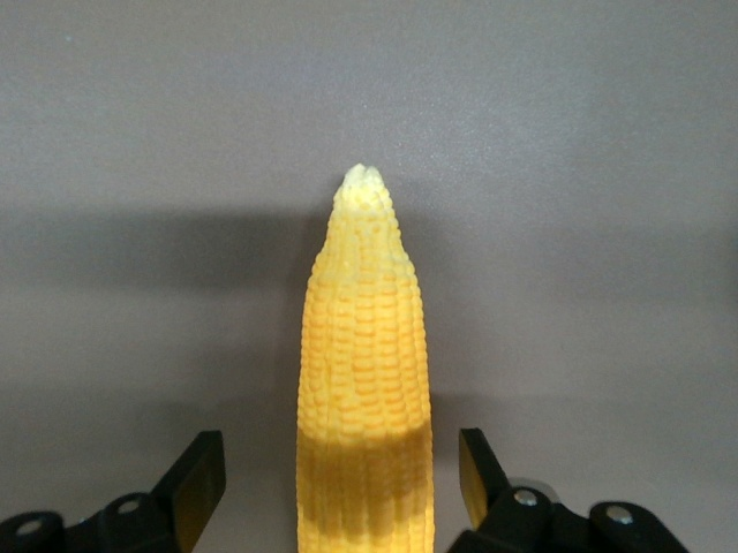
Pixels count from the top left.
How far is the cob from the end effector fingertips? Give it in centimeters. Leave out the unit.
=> 4.8
